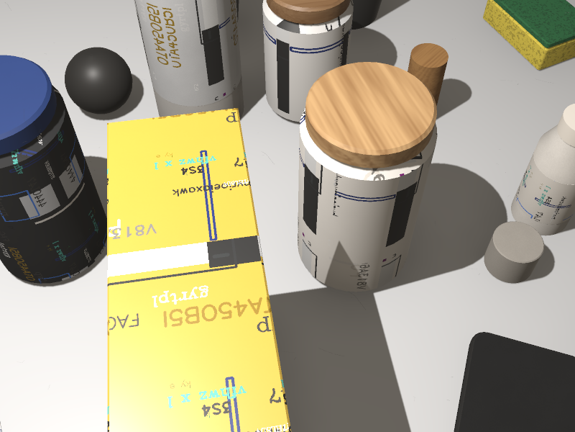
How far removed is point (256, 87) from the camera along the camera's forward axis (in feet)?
2.029

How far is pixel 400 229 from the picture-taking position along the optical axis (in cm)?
43.4

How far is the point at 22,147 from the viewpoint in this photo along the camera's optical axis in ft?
1.283

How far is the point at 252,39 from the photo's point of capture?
25.92 inches

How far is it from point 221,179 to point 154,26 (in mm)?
248

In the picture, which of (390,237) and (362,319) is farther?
(362,319)

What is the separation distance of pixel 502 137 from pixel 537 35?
11.0cm

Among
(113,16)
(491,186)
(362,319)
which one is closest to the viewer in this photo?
(362,319)

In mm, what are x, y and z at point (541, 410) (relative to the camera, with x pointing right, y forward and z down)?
(162, 429, 124)

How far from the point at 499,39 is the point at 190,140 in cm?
45.8

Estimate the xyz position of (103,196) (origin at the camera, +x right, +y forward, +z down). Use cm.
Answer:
(-14.9, 54.3, -1.6)

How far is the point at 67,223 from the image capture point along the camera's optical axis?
450 millimetres

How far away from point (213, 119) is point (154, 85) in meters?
0.265

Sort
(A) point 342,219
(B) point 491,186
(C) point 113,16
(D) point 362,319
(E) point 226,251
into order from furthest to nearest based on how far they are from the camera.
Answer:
(C) point 113,16
(B) point 491,186
(D) point 362,319
(A) point 342,219
(E) point 226,251

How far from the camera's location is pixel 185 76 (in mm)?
522

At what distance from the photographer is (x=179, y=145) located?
0.979 feet

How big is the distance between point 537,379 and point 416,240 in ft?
0.436

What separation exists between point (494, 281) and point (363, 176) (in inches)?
6.76

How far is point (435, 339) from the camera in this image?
0.467m

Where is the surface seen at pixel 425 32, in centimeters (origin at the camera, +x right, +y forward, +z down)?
(13.6, 66.4, -18.1)

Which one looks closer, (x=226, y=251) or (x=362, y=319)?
(x=226, y=251)

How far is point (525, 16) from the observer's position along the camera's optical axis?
62.7 cm

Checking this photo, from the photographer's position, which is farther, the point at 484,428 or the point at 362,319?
the point at 362,319
